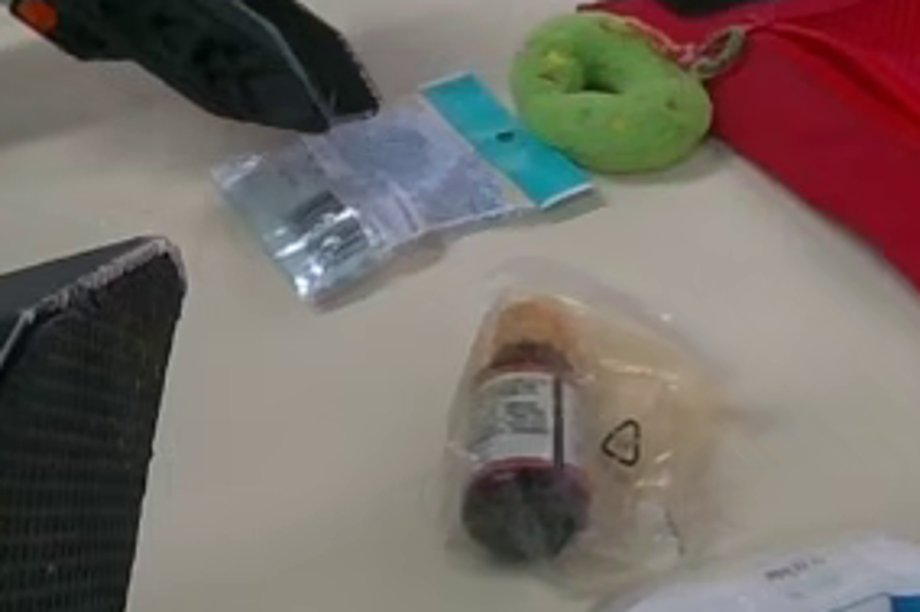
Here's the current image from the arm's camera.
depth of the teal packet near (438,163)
approx. 37.7cm

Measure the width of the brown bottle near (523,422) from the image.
approx. 2.5cm

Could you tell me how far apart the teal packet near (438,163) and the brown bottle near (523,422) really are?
approx. 12.6cm

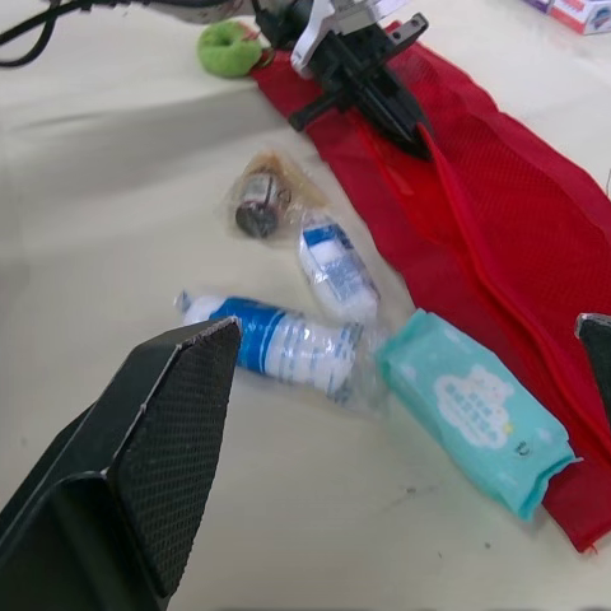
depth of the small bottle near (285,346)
approx. 23.3cm

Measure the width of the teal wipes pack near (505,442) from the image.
approx. 4.5cm

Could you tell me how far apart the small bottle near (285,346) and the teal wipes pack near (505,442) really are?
approx. 10.7cm

